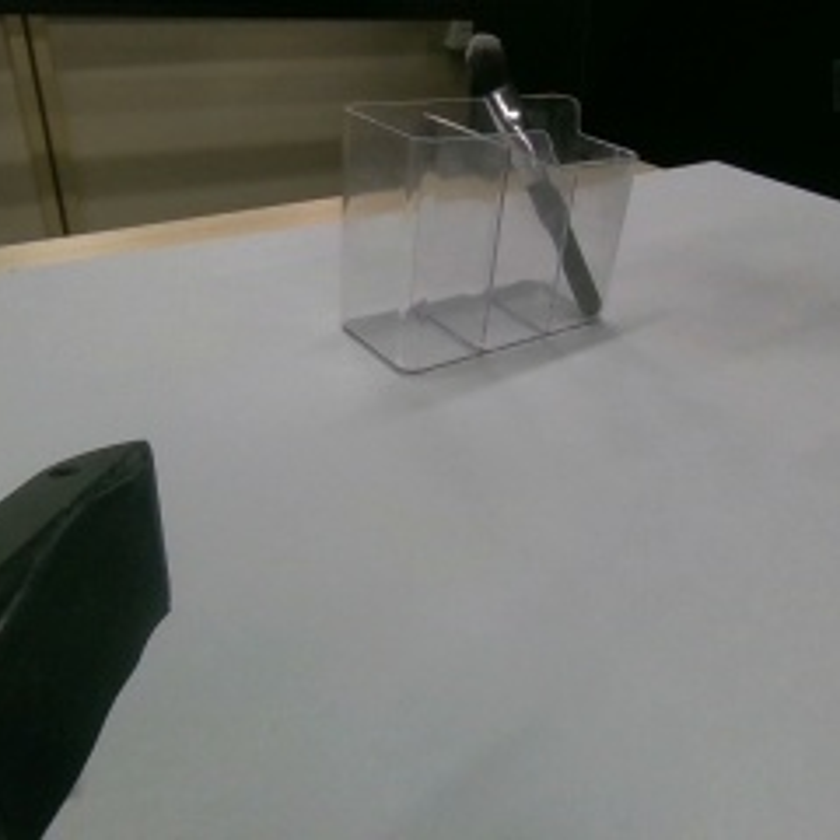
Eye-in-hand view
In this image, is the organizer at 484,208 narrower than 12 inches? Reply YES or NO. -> YES
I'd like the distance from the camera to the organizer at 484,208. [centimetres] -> 30.8 centimetres
